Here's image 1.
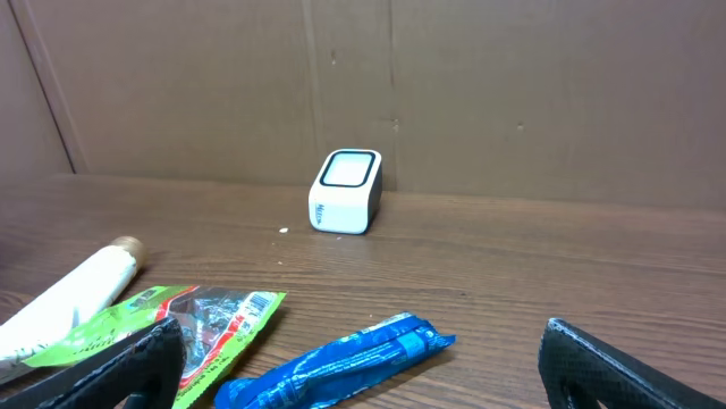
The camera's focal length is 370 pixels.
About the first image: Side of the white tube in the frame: left.
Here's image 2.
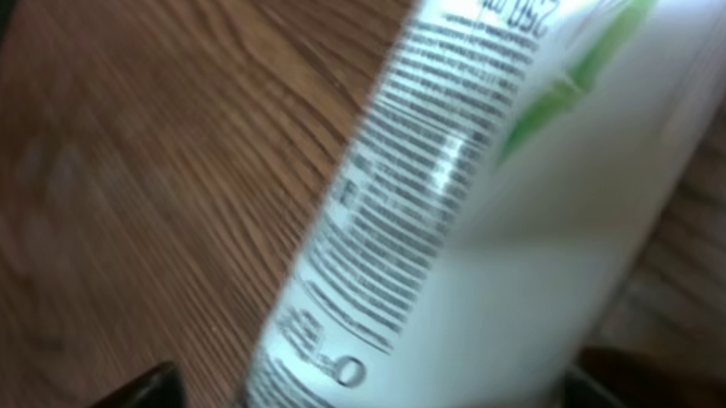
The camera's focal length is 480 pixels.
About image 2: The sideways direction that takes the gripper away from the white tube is left.
